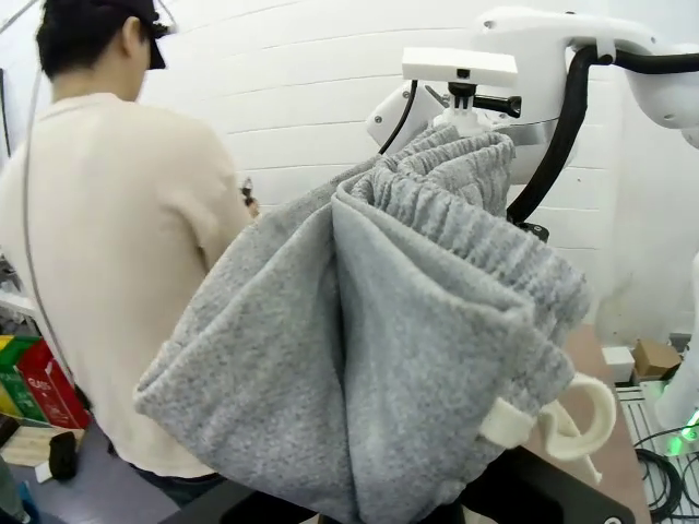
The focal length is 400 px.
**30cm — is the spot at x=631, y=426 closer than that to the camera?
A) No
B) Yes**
A) No

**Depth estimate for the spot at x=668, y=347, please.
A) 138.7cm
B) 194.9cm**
A) 138.7cm

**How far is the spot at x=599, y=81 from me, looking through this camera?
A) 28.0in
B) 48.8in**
B) 48.8in

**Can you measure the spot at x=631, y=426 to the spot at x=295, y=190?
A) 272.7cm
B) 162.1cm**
B) 162.1cm

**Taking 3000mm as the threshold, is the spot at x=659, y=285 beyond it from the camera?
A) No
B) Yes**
A) No

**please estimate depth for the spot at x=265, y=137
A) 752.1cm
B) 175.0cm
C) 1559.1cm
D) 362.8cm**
B) 175.0cm

